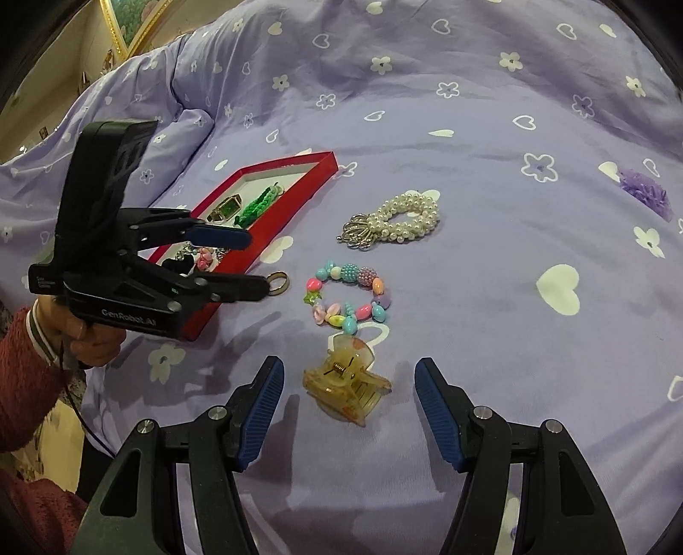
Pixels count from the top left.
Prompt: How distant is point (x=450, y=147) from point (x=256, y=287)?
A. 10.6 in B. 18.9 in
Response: A.

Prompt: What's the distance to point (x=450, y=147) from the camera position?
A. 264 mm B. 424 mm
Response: A.

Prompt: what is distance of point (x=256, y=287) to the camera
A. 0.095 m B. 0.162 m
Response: B.

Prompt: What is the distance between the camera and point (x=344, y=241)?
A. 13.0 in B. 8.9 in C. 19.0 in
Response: B.

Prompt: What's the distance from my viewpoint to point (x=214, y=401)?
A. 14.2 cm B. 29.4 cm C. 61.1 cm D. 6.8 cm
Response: A.

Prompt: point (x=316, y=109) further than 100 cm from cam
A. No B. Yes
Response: A.

